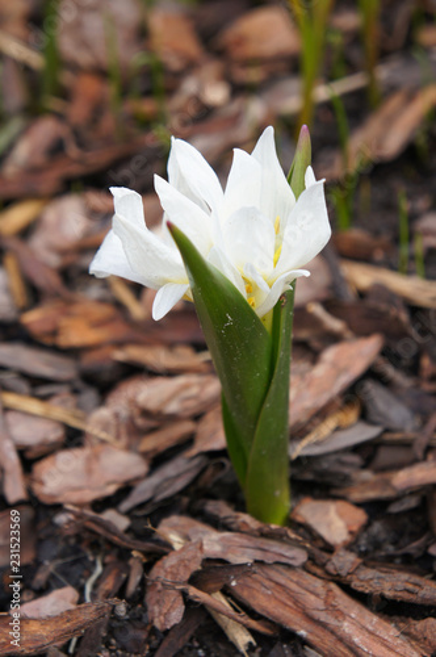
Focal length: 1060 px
gripper opening for the white flower - 7cm
sensor-to-green leaf seen at column 231, row 348 distance - 31cm
max dimension of the brown bark piece seen at column 231, row 543 - 5cm
